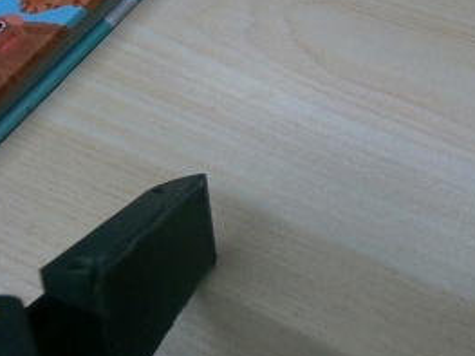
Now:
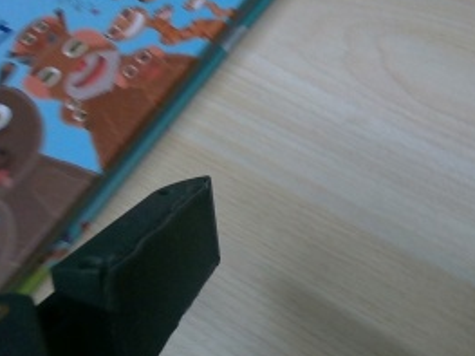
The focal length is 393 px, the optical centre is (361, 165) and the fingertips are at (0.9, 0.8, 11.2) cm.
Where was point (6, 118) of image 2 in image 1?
out of view
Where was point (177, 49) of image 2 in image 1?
[41, 18]
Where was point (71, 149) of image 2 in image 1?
out of view
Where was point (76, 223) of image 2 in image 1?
out of view
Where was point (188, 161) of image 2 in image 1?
[57, 149]
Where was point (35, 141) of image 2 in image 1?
out of view
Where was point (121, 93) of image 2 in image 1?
out of view
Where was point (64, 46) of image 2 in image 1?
out of view
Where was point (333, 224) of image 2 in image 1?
[234, 210]
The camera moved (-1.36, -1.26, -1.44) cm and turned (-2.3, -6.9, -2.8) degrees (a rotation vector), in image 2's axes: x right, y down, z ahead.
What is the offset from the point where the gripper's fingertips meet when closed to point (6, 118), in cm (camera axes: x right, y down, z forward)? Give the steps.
Same point in image 1: out of view, so can't triangulate
Depth by eye ≈ 14.0 cm
Right of the camera ≈ -12.8 cm
Down from the camera ≈ -1.7 cm
Offset = (right, down, depth) − fingertips = (-12.8, -1.7, 14.0) − (0.9, 0.8, 11.2) = (-13.7, -2.5, 2.8) cm
Between the fingers? no
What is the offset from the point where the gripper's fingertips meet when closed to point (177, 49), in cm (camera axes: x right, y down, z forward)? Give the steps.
Same point in image 1: (41, 18)
Lens distortion: small
Corrected for the turn = (41, 18) rotated by (2.3, 6.9, 2.8) degrees = (116, -1)
Parallax in x = 116 − 177 = -61 px
Pixels from centre = 116 − 361 = -245 px
Depth = (focal length × move right − pixels from centre × move ahead) ÷ parallax = (393 × (-1.36) − (-245) × (-1.44)) ÷ (-61) = (-534.48 − 352.8) ÷ (-61) = -887.28 ÷ (-61) = 14.5 cm
Right of the camera = (x − centre x) × depth ÷ focal length = (177 − 361) × 14.5 ÷ 393 = -6.8 cm
Down from the camera = (y − centre y) × depth ÷ focal length = (49 − 165) × 14.5 ÷ 393 = -4.3 cm
Offset = (right, down, depth) − fingertips = (-6.8, -4.3, 14.5) − (0.9, 0.8, 11.2) = (-7.7, -5.1, 3.3) cm
Between the fingers? no
